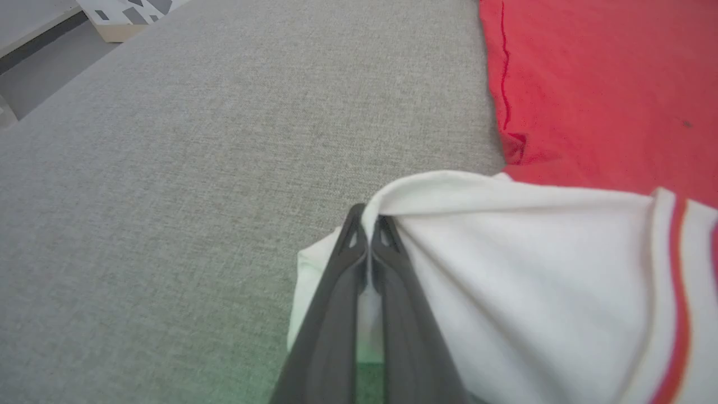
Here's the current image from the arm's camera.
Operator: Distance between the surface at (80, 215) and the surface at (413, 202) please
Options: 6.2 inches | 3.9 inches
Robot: 6.2 inches
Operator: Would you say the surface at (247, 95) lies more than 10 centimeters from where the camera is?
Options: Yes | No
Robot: Yes
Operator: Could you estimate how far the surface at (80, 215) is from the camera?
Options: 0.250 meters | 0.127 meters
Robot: 0.127 meters
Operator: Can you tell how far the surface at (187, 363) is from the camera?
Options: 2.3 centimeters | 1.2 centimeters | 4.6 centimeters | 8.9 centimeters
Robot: 8.9 centimeters
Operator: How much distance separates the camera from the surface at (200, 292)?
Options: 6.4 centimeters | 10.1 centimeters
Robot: 10.1 centimeters
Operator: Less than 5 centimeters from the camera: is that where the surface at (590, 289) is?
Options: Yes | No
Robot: No
